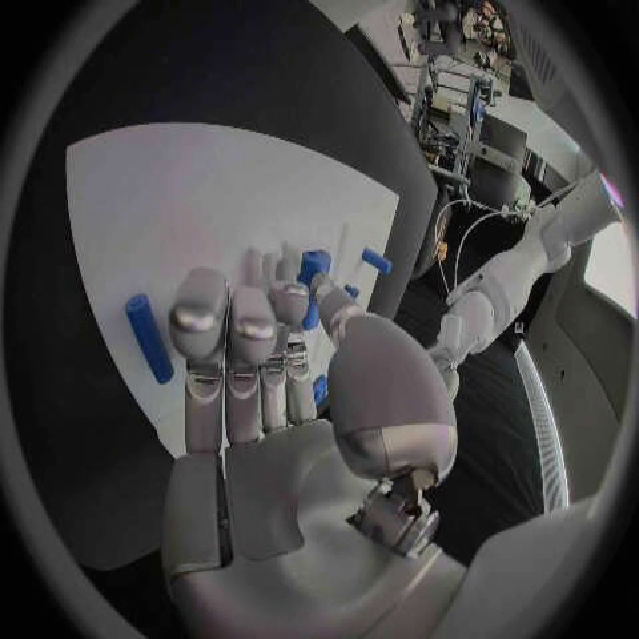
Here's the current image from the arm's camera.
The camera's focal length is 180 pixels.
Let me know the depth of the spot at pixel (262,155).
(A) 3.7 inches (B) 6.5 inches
(A) 3.7 inches
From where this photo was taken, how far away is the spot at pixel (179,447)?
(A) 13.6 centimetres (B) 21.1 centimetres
(A) 13.6 centimetres
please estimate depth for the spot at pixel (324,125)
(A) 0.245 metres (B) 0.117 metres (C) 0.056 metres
(B) 0.117 metres
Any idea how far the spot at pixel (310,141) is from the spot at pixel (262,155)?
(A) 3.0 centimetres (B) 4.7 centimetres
(B) 4.7 centimetres
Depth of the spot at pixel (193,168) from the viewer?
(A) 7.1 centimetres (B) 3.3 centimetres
(A) 7.1 centimetres
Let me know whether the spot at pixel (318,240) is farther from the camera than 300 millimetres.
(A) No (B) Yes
(A) No
